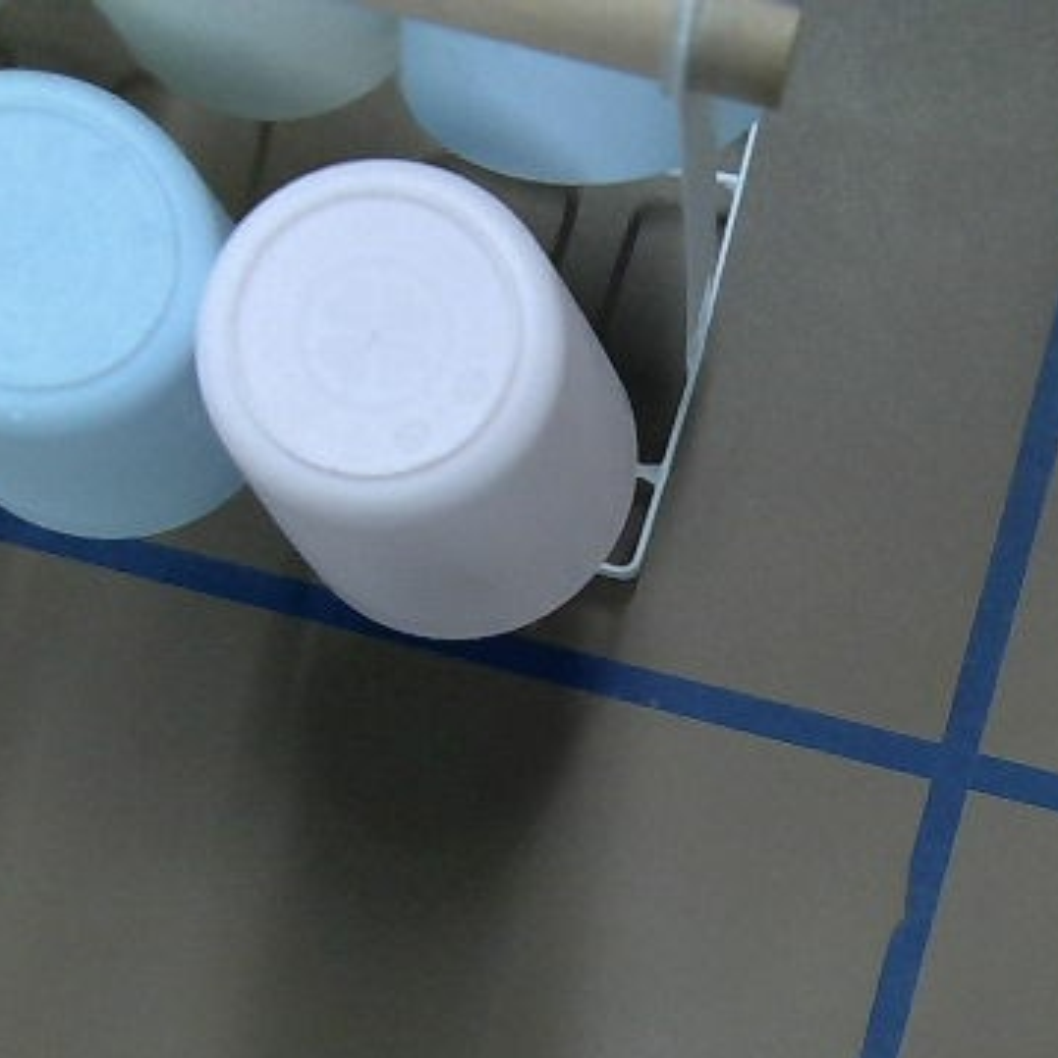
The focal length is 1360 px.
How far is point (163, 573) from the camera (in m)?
0.368
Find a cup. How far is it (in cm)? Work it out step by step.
Location: (417, 405)
Opposite edges: (260, 498), (572, 303)
Apparent span = √((572 − 260)² + (498 − 303)²) = 368 px
Real span ≈ 5.7 cm
Depth = focal length × real span / apparent span = 1360 × 5.7 / 368 = 21.1 cm
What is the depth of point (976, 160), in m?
0.361
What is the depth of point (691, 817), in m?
0.364
